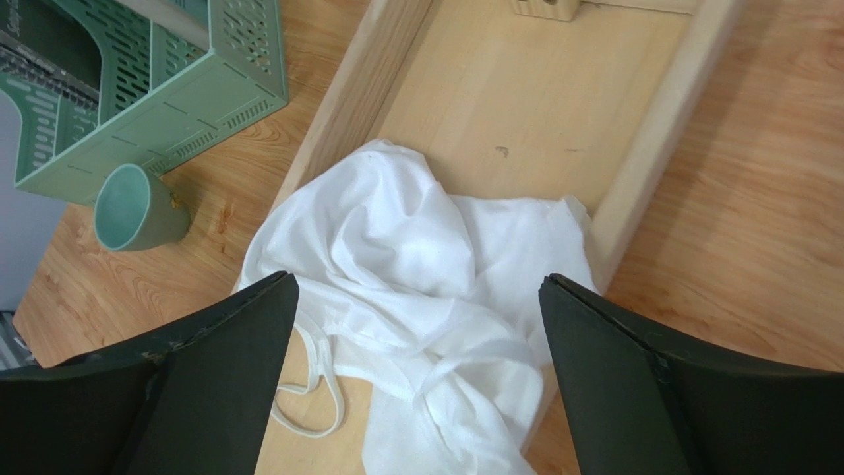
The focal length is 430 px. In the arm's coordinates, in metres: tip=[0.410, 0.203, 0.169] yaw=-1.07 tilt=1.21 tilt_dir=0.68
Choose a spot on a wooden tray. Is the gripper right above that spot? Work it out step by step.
Wooden tray: pixel (541, 104)
Going straight down, the gripper lands at: (501, 316)
Offset right in the image ≈ 0.032 m
Offset up in the image ≈ 0.148 m
Image right, in the arm's axes = (cos(yaw), sin(yaw)) = (cos(-1.07), sin(-1.07)) = (0.480, -0.877)
Image up, in the arm's axes = (-sin(yaw), cos(yaw)) = (0.877, 0.480)
Move = offset right × image right + offset up × image up = 0.032 × (0.480, -0.877) + 0.148 × (0.877, 0.480) = (0.145, 0.043) m
Goal = tip + move = (0.410, 0.203) + (0.145, 0.043) = (0.555, 0.246) m
Length of the move = √(0.145² + 0.043²) = 0.151 m
Lined up (within 0.02 m)? 0.151 ≥ 0.02, so no
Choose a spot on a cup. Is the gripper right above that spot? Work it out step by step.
Cup: pixel (127, 195)
Going straight down, the gripper lands at: (501, 316)
Offset right in the image ≈ -0.396 m
Offset up in the image ≈ 0.146 m
Image right, in the arm's axes = (cos(yaw), sin(yaw)) = (cos(-1.07), sin(-1.07)) = (0.480, -0.877)
Image up, in the arm's axes = (-sin(yaw), cos(yaw)) = (0.877, 0.480)
Move = offset right × image right + offset up × image up = -0.396 × (0.480, -0.877) + 0.146 × (0.877, 0.480) = (-0.062, 0.417) m
Goal = tip + move = (0.410, 0.203) + (-0.062, 0.417) = (0.348, 0.620) m
Length of the move = √((-0.062)² + 0.417²) = 0.422 m
Lined up (within 0.02 m)? 0.422 ≥ 0.02, so no
